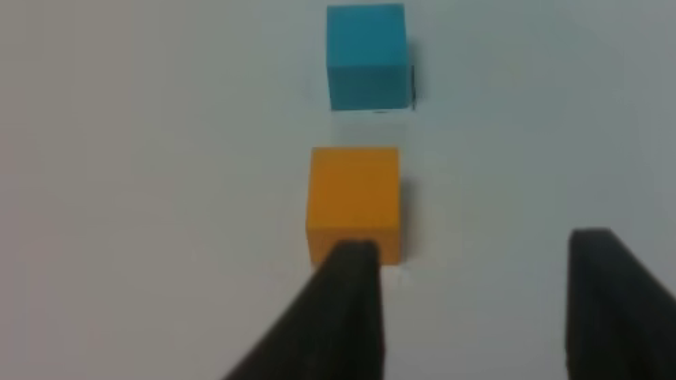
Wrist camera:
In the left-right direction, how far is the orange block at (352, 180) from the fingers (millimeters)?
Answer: left: 39 mm
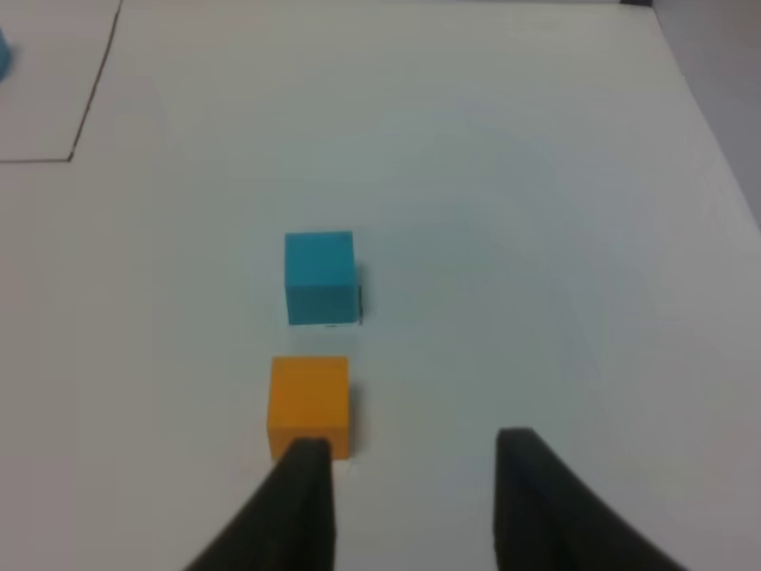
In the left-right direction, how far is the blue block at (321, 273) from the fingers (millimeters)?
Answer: left: 35 mm
